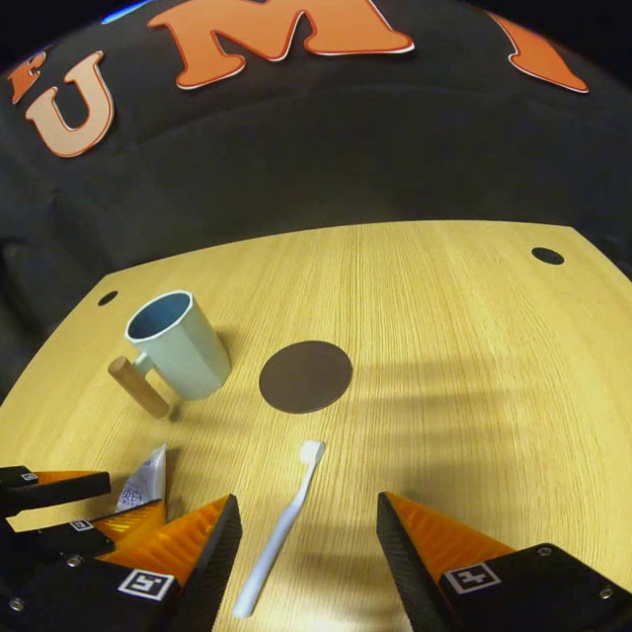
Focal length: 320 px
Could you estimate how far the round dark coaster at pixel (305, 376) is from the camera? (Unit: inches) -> 12.2 in
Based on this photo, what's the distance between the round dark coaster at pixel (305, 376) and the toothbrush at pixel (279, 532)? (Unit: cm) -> 16.8 cm
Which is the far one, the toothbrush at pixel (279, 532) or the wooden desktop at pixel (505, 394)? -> the wooden desktop
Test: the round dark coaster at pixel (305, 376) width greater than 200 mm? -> no
